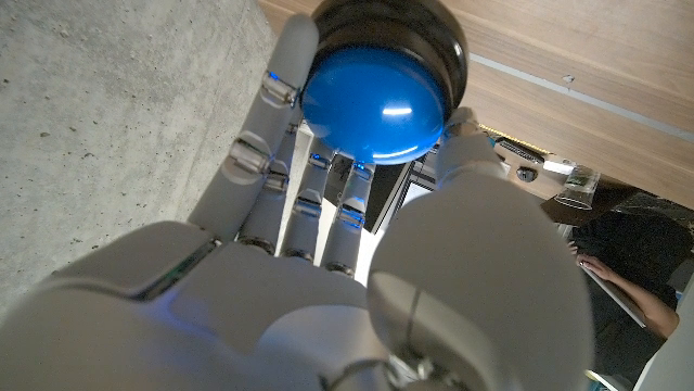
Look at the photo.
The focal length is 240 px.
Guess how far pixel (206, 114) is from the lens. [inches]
It's about 22 in away.
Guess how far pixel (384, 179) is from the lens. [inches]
It's about 40 in away.
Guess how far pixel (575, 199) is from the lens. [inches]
It's about 30 in away.
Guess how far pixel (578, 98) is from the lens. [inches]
It's about 17 in away.
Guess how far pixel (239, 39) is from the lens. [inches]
It's about 22 in away.
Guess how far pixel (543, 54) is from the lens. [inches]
It's about 15 in away.
